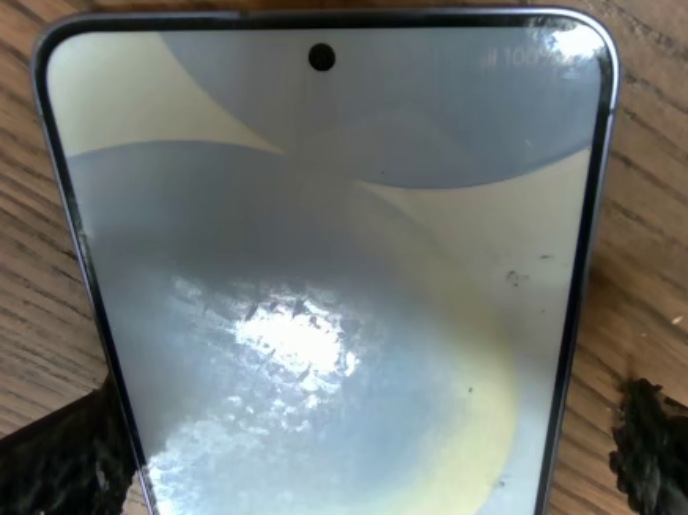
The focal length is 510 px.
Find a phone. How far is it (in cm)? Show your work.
Pixel: (329, 166)
Opposite edges: (79, 261), (588, 261)
Size in pixels = 588 - 79 = 509 px
Real size: about 8.3 cm
Distance = focal length * real size / size in pixels = 510 * 8.3 / 509 = 8.3 cm
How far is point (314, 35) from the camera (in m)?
0.070
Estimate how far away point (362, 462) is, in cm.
9.8
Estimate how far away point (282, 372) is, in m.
0.090
